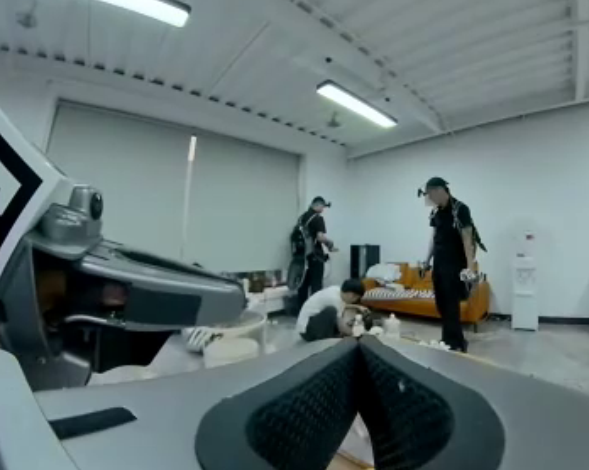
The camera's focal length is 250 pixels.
What's the distance from my viewpoint to the surface at (x=241, y=215)? Round it. Say it as you would aloud. Twelve feet
Does the surface at (x=307, y=97) appear closer to the camera than the surface at (x=567, y=354) in this picture? No
depth from camera for the surface at (x=515, y=291)
Round it. Say it as you would aloud. Seven feet
Does the camera see the surface at (x=354, y=195) from a shorter distance than the surface at (x=268, y=90)? No
Length of the straight line joining the surface at (x=241, y=215) and the surface at (x=268, y=90)? Round it. Say it as you would aloud. Six feet
How far from the camera would you say the surface at (x=195, y=178) is? Round it. Say it as you would aloud. Eleven feet
Give the 3D distance separating the surface at (x=354, y=195) and the surface at (x=307, y=97). Round it. Say it as you would aloud. Seven feet
